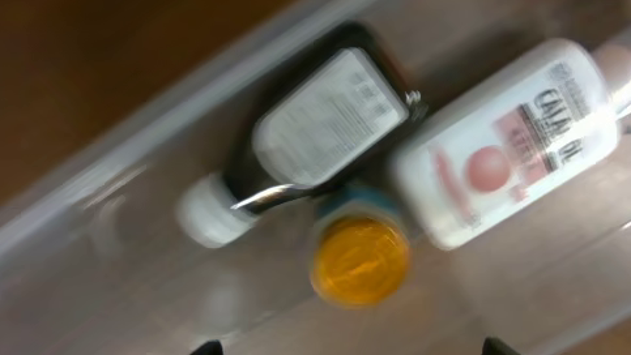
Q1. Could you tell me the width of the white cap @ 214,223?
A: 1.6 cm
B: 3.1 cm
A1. B

